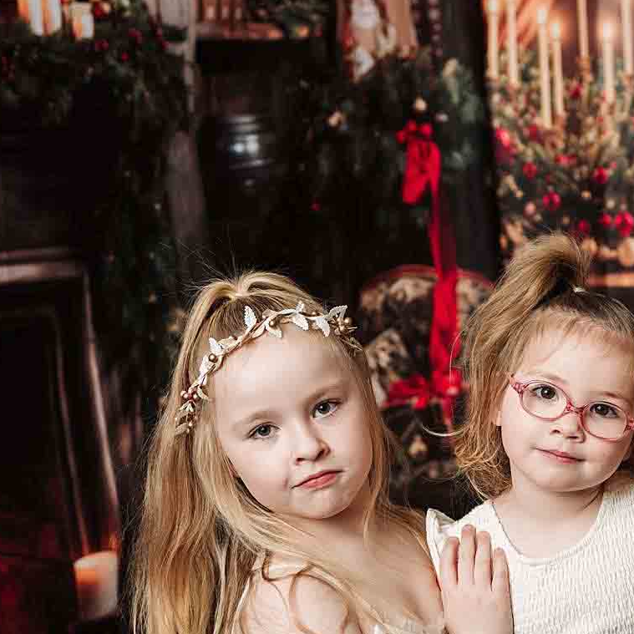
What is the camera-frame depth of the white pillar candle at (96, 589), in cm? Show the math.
Opposite edges: (96, 552), (96, 620)
True size across the view ≈ 14.3 cm
Size in the image = 620 - 552 = 68 px
Focal length ≈ 1240 px
Depth = focal length * true size / size in the image = 1240 * 14.3 / 68 = 260.8 cm
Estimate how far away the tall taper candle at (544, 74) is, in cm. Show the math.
Opposite edges: (542, 7), (547, 126)
True size across the view ≈ 29.2 cm
Size in the image = sqrt((547 - 542)^2 + (126 - 7)^2) = 119 px
Depth = focal length * true size / size in the image = 1240 * 29.2 / 119 = 304.3 cm
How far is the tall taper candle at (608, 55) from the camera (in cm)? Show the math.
Opposite edges: (607, 17), (608, 102)
True size across the view ≈ 20.3 cm
Size in the image = sqrt((608 - 607)^2 + (102 - 17)^2) = 85 px
Depth = focal length * true size / size in the image = 1240 * 20.3 / 85 = 296.1 cm
